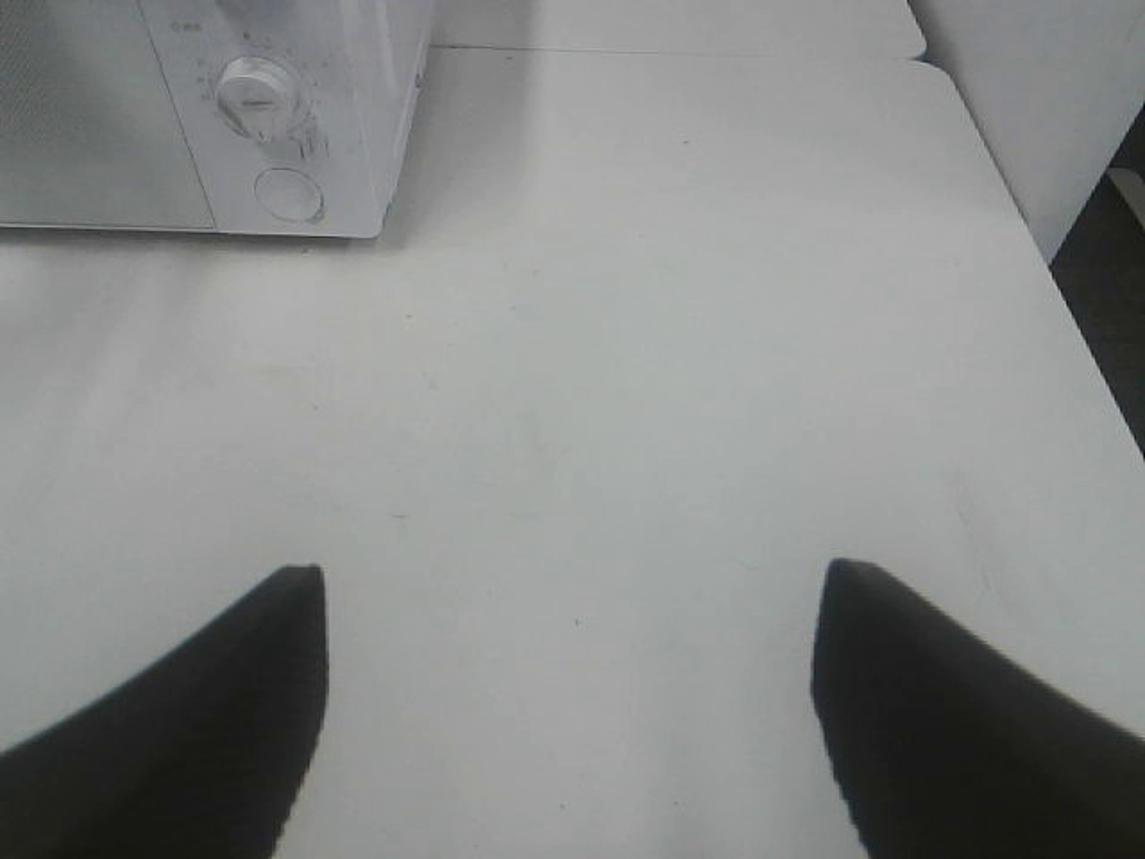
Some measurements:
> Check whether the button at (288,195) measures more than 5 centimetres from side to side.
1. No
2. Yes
1
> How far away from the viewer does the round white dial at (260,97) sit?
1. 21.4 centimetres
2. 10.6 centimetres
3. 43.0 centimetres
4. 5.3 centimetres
3
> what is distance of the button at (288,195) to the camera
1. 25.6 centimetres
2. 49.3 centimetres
2
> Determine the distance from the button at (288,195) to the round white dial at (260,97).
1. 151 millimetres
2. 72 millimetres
2
